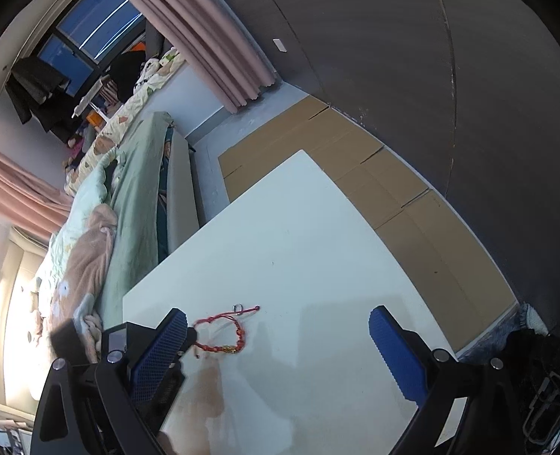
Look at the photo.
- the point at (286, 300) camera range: 0.22 m
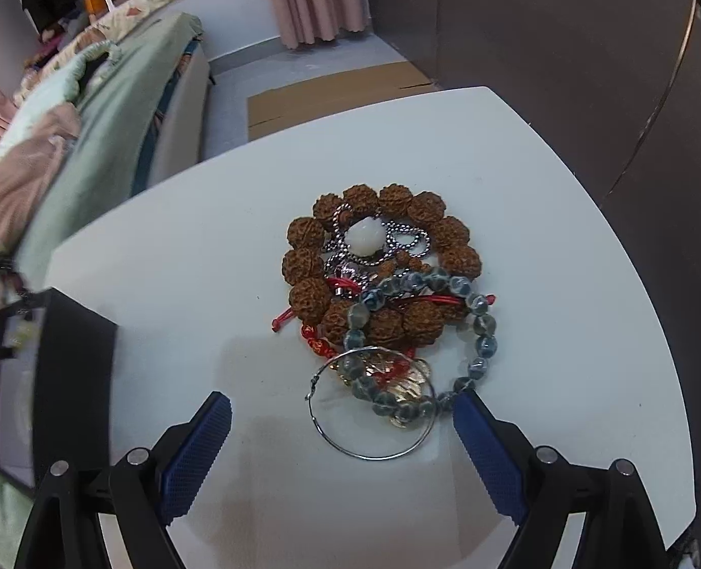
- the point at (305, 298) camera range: 0.14 m
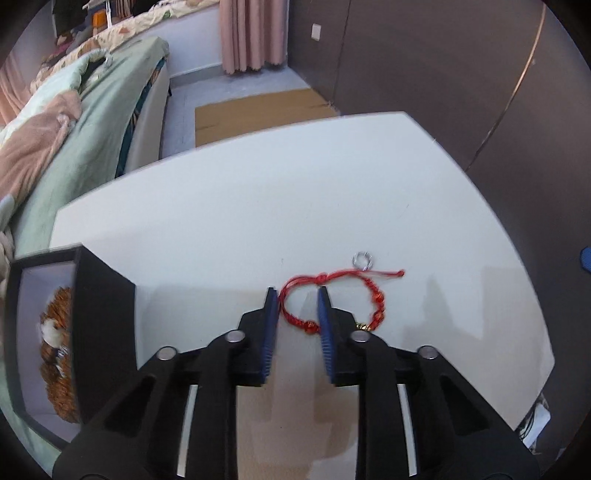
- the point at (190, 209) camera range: 0.16 m
